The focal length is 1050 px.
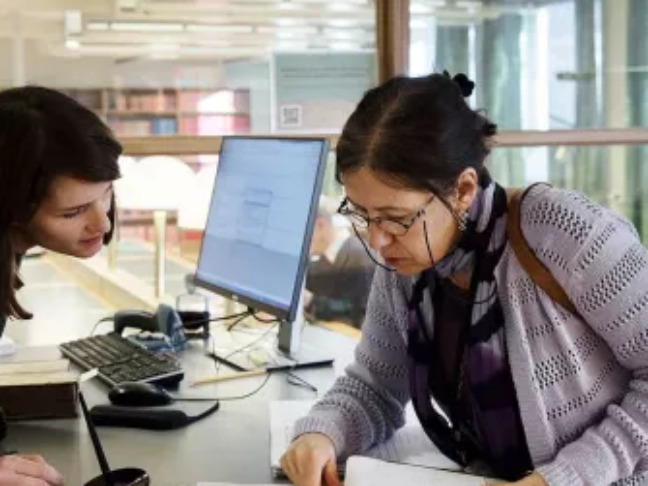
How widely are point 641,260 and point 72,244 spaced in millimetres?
806

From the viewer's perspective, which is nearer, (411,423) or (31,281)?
(411,423)

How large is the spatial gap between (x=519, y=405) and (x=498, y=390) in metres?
0.04

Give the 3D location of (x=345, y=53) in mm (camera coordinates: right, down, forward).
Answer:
(63, -564, 3104)

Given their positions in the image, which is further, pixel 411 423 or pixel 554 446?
pixel 411 423

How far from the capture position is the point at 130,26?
820 cm

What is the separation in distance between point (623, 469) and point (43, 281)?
12.0 ft

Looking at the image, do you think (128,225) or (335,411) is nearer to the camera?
(335,411)

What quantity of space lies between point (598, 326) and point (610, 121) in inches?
85.0

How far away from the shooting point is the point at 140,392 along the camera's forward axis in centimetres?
185

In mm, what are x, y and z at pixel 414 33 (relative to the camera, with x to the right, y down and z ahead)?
(266, -612, 3061)

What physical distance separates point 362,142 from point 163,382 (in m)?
0.79

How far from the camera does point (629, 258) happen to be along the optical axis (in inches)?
55.2

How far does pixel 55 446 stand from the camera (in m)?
1.67

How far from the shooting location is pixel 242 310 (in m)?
2.87

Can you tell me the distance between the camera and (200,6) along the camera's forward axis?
6.30m

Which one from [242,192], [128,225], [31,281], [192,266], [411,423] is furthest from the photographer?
[31,281]

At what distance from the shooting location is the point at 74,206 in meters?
1.48

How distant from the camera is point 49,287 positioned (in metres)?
4.28

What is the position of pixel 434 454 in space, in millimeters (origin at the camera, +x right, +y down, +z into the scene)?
(168, 321, 1627)

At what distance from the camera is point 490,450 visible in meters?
1.51

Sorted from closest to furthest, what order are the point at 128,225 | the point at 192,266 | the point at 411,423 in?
the point at 411,423
the point at 192,266
the point at 128,225

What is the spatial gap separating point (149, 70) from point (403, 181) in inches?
393
